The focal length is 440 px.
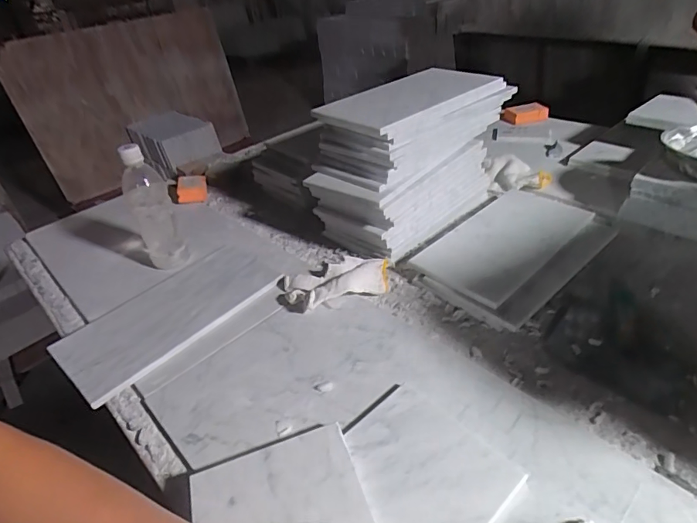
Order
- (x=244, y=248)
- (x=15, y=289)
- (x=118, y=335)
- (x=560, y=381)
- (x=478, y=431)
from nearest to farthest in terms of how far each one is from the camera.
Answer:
(x=478, y=431) < (x=560, y=381) < (x=118, y=335) < (x=244, y=248) < (x=15, y=289)

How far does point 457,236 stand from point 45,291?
71.2 centimetres

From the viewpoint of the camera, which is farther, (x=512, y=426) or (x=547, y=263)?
(x=547, y=263)

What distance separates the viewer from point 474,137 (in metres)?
0.804

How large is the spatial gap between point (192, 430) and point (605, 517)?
1.357 feet

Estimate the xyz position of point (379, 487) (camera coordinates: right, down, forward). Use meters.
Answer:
(0.029, 0.210, 0.409)

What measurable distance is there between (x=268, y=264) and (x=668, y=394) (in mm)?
565

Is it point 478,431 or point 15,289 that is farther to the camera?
point 15,289

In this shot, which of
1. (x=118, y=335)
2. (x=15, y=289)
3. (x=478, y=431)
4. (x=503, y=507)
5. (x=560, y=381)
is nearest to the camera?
(x=503, y=507)

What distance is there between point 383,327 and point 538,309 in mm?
211

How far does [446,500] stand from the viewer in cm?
39.4

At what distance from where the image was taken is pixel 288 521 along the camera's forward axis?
0.384m

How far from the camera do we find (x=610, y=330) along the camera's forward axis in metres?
0.560

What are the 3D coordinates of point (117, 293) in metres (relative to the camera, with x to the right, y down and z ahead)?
(-0.383, 0.053, 0.728)

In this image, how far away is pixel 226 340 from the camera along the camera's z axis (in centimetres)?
60.5

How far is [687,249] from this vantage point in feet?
2.279

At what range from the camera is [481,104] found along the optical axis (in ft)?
2.438

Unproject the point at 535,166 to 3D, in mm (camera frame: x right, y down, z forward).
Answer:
(415, -210, 974)

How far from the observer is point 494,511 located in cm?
38.4

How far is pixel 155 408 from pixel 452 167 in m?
0.587

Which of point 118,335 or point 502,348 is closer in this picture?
point 502,348

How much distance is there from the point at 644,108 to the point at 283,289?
0.829 meters

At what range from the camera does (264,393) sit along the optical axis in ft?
1.707
